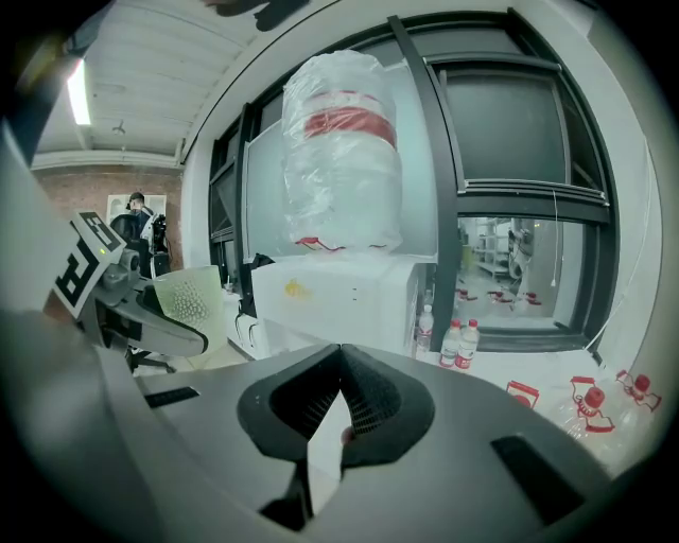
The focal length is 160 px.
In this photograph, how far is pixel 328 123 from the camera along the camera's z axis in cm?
21.7

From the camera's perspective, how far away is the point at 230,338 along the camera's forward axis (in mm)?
1176

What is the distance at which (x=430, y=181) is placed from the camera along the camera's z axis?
2.072 ft

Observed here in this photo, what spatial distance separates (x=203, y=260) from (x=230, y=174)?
1169 mm

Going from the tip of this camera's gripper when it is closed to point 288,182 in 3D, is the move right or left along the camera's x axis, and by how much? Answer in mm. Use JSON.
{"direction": "left", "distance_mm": 86}

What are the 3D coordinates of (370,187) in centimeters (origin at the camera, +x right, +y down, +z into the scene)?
(4.7, -12.9, 24.4)

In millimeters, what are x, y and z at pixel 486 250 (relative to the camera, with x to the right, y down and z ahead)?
(716, -76, 632)

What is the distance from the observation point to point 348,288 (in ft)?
0.664

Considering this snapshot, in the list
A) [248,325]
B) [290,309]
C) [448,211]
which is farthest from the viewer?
[248,325]

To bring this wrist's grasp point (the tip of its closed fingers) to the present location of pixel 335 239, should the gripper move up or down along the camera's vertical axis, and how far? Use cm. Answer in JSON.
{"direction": "up", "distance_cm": 9.7}

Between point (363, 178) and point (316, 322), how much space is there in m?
0.237

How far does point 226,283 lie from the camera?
169.4 centimetres

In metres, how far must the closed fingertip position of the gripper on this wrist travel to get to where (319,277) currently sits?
0.122

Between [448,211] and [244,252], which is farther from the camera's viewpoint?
[244,252]

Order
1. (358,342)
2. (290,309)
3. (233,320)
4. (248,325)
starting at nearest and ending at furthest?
(358,342) → (290,309) → (248,325) → (233,320)

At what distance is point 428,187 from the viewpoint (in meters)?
0.641

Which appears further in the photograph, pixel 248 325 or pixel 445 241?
pixel 248 325

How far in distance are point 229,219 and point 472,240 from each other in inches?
86.03

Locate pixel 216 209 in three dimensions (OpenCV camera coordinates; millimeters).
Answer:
(-1655, -754, 1747)

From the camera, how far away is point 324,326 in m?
0.228

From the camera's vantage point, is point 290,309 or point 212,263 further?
point 212,263

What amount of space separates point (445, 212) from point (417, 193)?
17.2cm

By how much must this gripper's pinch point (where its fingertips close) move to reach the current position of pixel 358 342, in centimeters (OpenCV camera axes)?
(2.9, 5.1, 10.0)

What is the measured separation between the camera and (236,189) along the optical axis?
4.371 feet

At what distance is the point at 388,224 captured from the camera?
0.289 meters

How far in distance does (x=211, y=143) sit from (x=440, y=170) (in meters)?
2.934

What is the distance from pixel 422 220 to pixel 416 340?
562 mm
